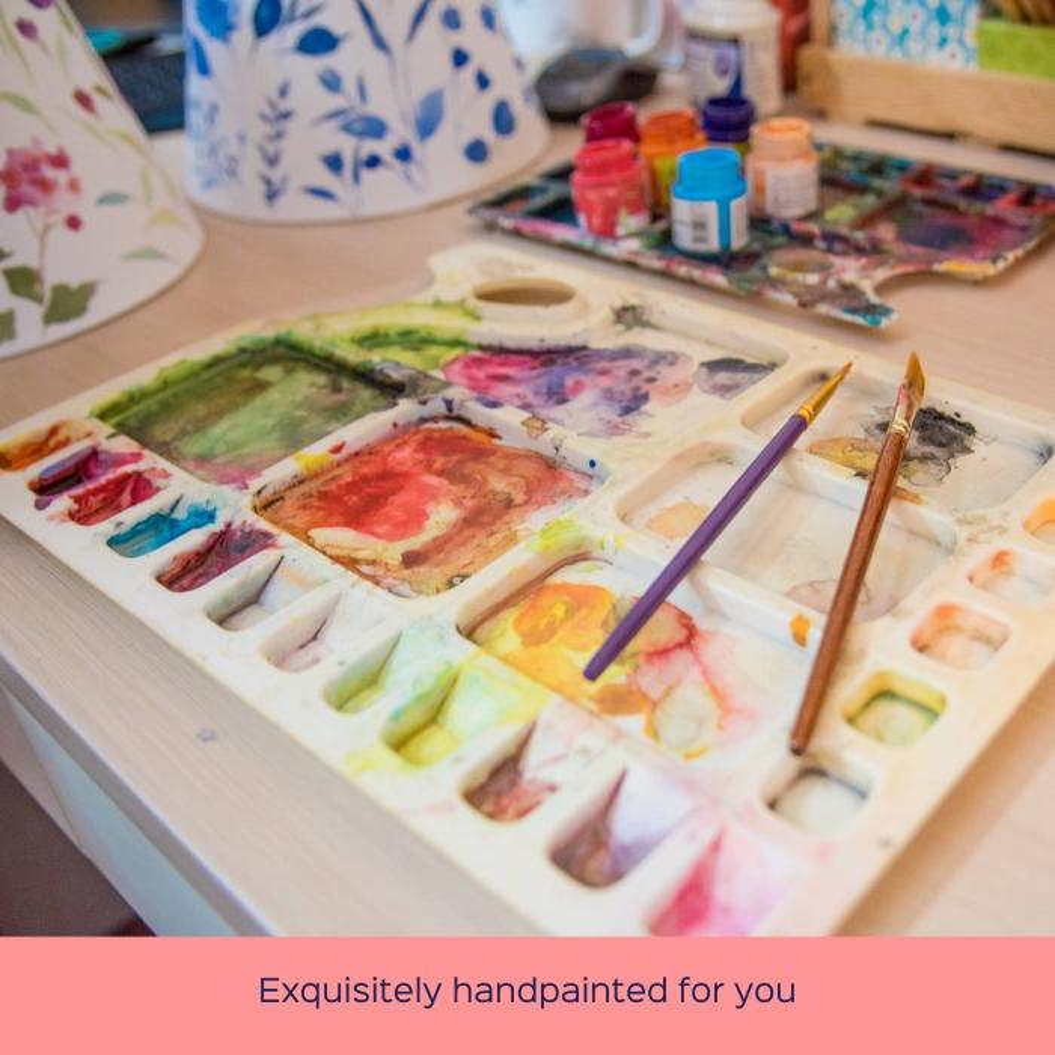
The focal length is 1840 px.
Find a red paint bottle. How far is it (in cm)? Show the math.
Location: (609, 189)
Endpoints: (602, 139), (617, 237)
Span in the image = √((617 − 602)² + (237 − 139)²) = 99 px
Real span ≈ 5.7 cm
Distance from the camera = focal length × real span / span in the image = 1840 × 5.7 / 99 = 105.9 cm
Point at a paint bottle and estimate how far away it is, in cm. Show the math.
Location: (709, 202)
Endpoints: (707, 252), (712, 146)
Span in the image = √((712 − 707)² + (252 − 146)²) = 106 px
Real span ≈ 5.8 cm
Distance from the camera = focal length × real span / span in the image = 1840 × 5.8 / 106 = 100.7 cm
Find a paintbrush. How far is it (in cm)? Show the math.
Location: (861, 550)
Endpoints: (795, 752), (915, 354)
Span in the image = √((915 − 795)² + (752 − 354)²) = 416 px
Real span ≈ 16.8 cm
Distance from the camera = focal length × real span / span in the image = 1840 × 16.8 / 416 = 74.3 cm
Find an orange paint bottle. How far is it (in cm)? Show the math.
Location: (666, 149)
Endpoints: (653, 207), (677, 110)
Span in the image = √((677 − 653)² + (207 − 110)²) = 100 px
Real span ≈ 5.8 cm
Distance from the camera = focal length × real span / span in the image = 1840 × 5.8 / 100 = 106.7 cm
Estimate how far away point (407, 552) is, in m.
0.808
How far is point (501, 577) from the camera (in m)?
0.768
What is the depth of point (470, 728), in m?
0.715
